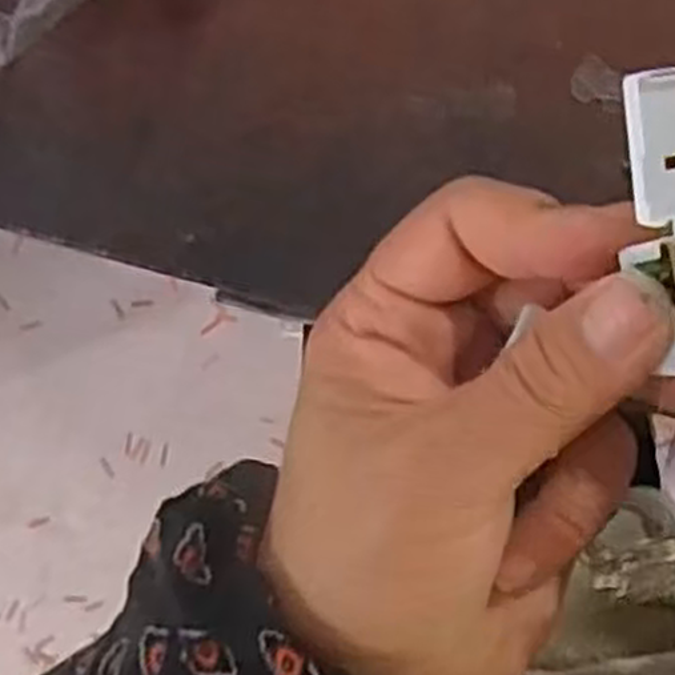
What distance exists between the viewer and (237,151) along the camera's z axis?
0.926 ft

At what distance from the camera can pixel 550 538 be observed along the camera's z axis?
0.705 feet

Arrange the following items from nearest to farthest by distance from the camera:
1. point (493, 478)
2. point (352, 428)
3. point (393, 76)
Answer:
point (493, 478) → point (352, 428) → point (393, 76)

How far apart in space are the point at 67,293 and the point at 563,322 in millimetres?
919

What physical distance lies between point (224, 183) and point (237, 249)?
0.060 ft

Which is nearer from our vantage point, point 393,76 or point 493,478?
point 493,478

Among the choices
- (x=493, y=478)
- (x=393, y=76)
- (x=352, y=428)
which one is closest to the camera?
(x=493, y=478)

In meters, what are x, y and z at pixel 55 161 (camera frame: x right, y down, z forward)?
(-0.075, -0.047, 0.287)

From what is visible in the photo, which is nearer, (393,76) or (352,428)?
(352,428)

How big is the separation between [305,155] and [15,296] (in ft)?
2.73

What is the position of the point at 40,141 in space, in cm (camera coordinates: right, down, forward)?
(-7.9, -5.3, 28.8)

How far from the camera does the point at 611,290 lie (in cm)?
18.2

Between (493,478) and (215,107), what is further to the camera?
(215,107)

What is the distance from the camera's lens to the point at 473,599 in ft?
0.69

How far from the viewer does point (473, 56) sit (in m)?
0.27

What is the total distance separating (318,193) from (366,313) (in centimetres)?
6.8

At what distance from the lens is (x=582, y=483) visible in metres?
0.21

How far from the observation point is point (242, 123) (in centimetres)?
28.2

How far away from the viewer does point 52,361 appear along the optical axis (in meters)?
1.07

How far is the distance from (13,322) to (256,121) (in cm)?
83.1

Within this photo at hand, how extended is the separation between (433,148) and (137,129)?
7.9 cm

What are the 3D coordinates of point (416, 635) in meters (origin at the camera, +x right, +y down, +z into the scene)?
(0.016, 0.059, 0.212)

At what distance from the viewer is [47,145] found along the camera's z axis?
0.29 meters
